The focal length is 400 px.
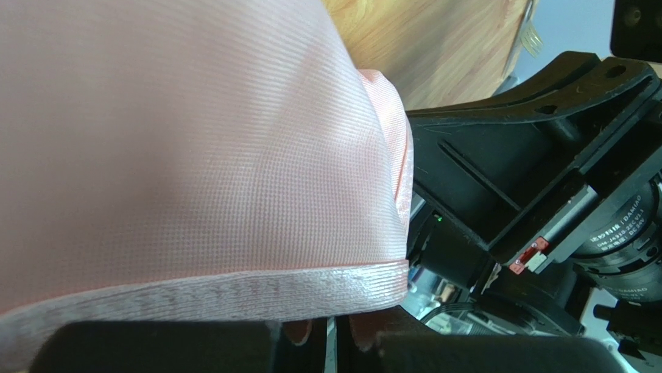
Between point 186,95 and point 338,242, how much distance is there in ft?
0.15

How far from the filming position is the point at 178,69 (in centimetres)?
7.8

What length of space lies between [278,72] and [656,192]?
0.20 meters

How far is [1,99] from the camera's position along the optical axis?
0.06 metres

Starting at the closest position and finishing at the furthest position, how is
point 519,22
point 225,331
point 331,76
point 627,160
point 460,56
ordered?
point 225,331
point 331,76
point 627,160
point 460,56
point 519,22

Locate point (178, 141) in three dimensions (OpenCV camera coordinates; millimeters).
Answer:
(-30, -9, 79)

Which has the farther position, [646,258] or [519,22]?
[519,22]

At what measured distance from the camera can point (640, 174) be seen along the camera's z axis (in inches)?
6.43

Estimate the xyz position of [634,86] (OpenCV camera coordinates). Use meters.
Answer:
(0.127, -0.042, 0.164)

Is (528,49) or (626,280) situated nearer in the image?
(626,280)

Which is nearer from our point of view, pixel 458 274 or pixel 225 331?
pixel 225 331

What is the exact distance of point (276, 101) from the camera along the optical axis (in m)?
0.09

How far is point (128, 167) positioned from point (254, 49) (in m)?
0.04

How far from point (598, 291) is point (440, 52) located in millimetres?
249

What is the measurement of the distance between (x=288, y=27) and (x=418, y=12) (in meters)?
0.12

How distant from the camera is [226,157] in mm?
85

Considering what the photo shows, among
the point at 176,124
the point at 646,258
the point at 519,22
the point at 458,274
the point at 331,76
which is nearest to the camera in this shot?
the point at 176,124

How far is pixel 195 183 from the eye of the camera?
8.0 centimetres

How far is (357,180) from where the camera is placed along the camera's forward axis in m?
0.10

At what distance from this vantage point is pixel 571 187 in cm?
16.8

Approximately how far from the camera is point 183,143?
0.08 meters

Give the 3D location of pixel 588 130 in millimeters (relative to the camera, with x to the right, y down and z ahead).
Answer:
(111, -24, 170)

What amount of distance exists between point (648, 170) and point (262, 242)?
0.17 metres
